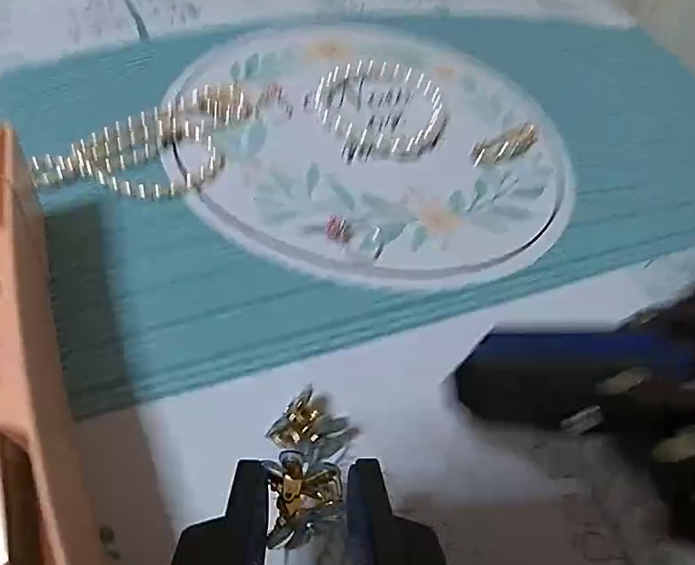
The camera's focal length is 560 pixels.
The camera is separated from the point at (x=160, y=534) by 13.9 centimetres.
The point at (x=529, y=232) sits 23.4 centimetres from the camera.
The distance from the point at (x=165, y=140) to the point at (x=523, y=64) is 23.2 centimetres.
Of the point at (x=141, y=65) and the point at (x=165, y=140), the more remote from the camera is the point at (x=141, y=65).
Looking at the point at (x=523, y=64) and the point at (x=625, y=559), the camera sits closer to the point at (x=625, y=559).
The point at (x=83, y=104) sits 25.0 centimetres from the camera.
